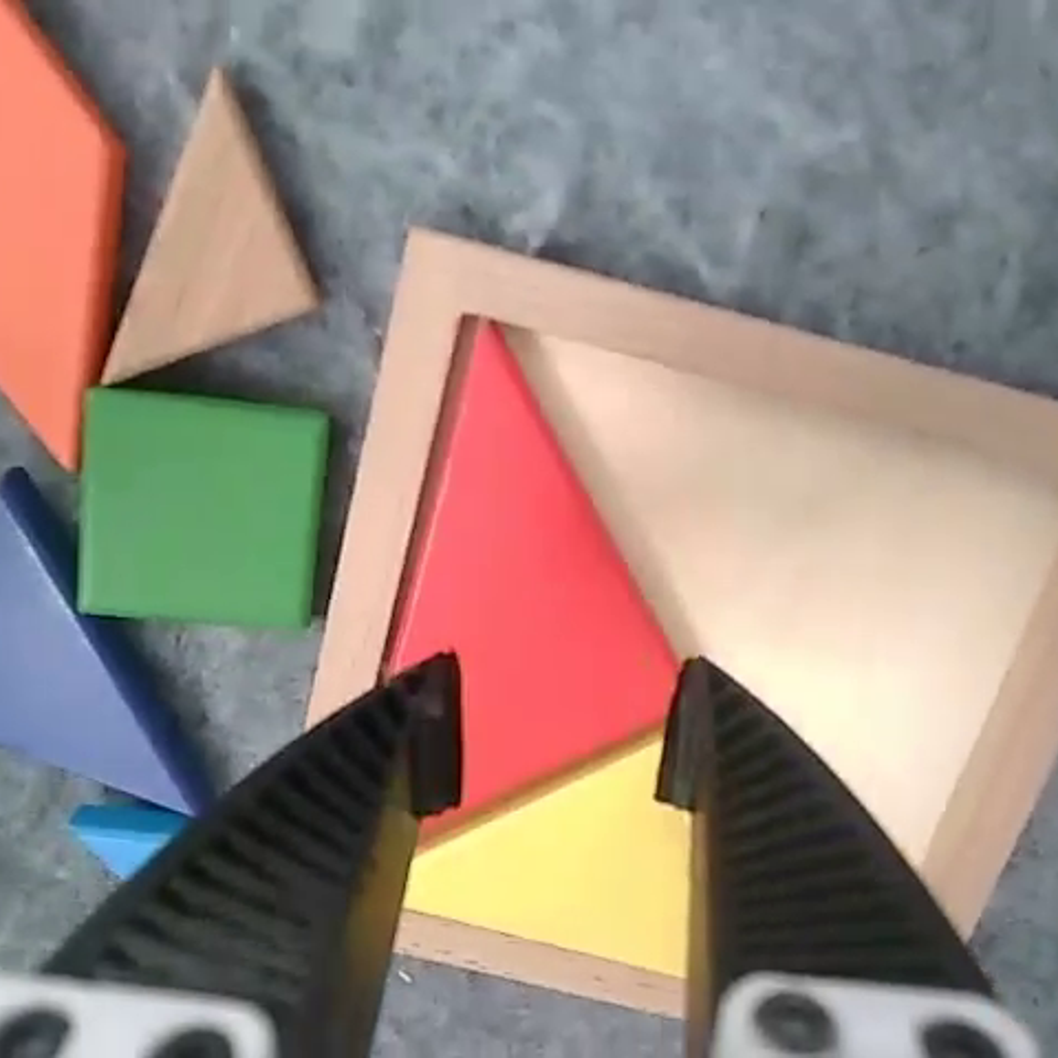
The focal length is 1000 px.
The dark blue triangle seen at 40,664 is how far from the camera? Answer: Depth: 167 mm.
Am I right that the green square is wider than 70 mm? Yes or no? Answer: No
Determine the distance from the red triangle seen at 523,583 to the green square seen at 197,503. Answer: Estimated: 53 mm.
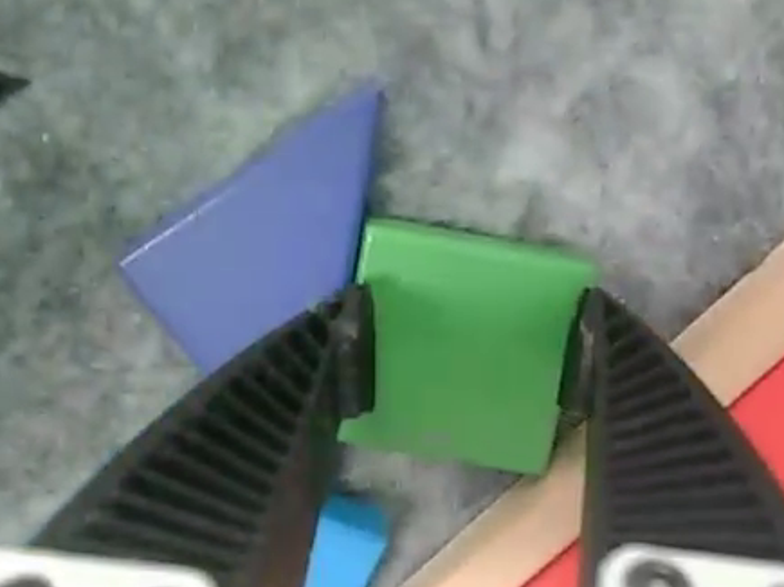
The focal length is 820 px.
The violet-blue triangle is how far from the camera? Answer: Depth: 122 mm.
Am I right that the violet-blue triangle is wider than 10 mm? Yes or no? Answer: Yes
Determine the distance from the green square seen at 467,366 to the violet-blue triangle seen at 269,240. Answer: Estimated: 36 mm.
